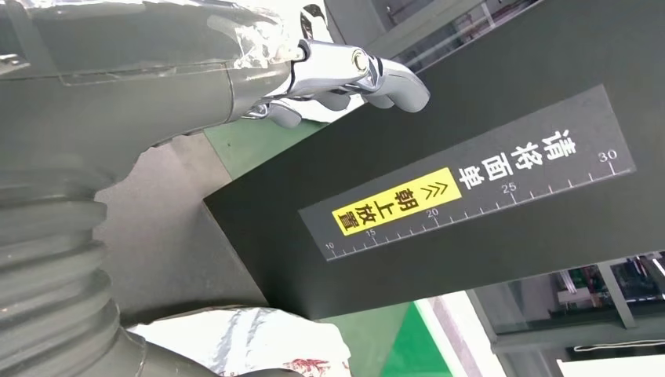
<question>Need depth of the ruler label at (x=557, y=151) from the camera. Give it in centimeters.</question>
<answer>16.0 centimeters</answer>
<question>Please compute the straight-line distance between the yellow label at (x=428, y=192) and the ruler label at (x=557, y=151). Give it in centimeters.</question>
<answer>6.6 centimeters</answer>
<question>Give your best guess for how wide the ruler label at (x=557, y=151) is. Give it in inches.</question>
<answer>1.6 inches</answer>
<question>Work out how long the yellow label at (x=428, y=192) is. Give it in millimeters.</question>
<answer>80 millimeters</answer>
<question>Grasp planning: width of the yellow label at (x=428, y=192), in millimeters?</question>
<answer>19 millimeters</answer>
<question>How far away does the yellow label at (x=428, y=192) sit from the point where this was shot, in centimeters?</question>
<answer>19.4 centimeters</answer>
